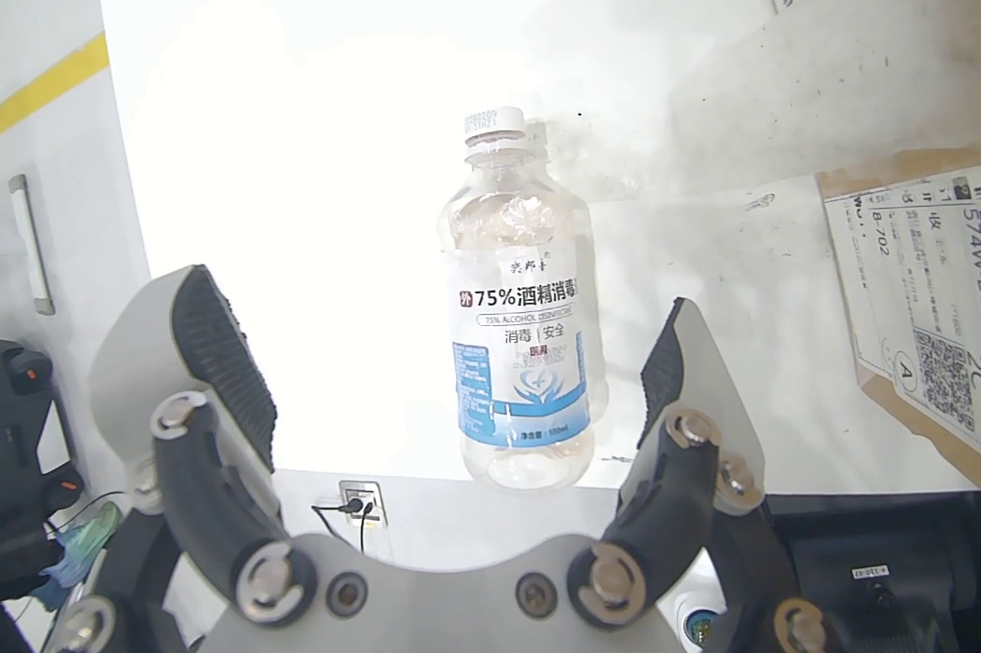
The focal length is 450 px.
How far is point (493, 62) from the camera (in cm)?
23.9
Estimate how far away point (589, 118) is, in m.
0.226
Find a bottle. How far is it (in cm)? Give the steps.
Location: (531, 387)
Opposite edges: (503, 107), (540, 488)
Size in pixels = √((540 − 503)² + (488 − 107)²) = 383 px
Real size ≈ 17.3 cm
Depth = focal length × real size ÷ size in pixels = 450 × 17.3 ÷ 383 = 20.3 cm
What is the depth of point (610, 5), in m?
0.214
